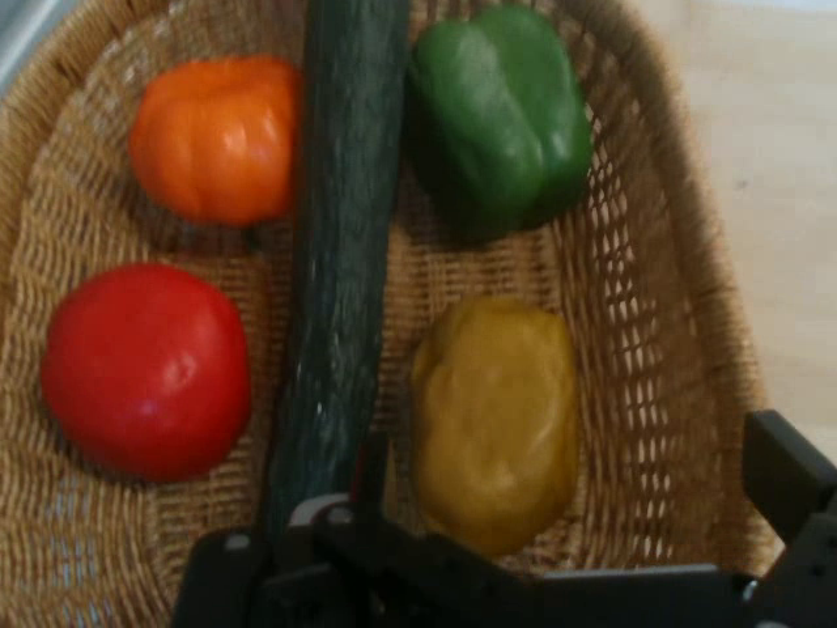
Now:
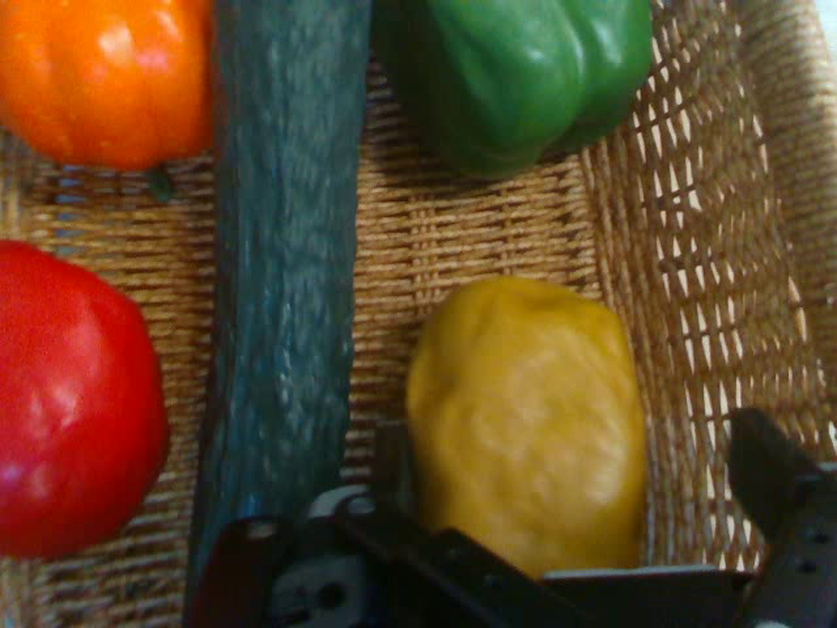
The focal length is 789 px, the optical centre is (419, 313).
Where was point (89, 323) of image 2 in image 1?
[207, 314]
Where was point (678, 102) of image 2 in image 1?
[618, 187]
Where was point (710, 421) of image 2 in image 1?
[640, 408]
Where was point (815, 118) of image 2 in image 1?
[690, 189]
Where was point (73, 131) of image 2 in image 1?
[201, 198]
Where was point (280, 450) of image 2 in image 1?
[329, 399]
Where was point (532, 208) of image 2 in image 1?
[516, 260]
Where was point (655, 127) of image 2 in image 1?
[604, 204]
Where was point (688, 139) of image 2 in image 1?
[625, 211]
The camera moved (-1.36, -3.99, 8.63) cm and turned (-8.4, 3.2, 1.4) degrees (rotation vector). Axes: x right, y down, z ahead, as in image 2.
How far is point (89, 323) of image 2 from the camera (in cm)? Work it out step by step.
Match in image 1: (207, 314)
Lens distortion: small
Without the rotation = (207, 314) rotated by (8.4, -3.2, -1.4) degrees = (155, 202)
Parallax in y = 202 - 323 = -121 px
Pixels from centre = 202 - 313 = -111 px
Depth = (focal length × move down - pixels from centre × move ahead) / parallax = (789 × (-3.99) - (-111) × 8.63) / (-121) = (-3148.11 - (-957.93)) / (-121) = -2190.18 / (-121) = 18.1 cm
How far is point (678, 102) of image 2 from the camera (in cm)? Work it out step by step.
Match in image 1: (618, 187)
Lens distortion: small
Without the rotation = (618, 187) rotated by (8.4, -3.2, -1.4) degrees = (573, 63)
Parallax in x = 573 - 678 = -105 px
Pixels from centre = 573 - 419 = 154 px
Depth = (focal length × move right - pixels from centre × move ahead) / parallax = (789 × (-1.36) - 154 × 8.63) / (-105) = (-1073.04 - 1329.02) / (-105) = -2402.06 / (-105) = 22.9 cm
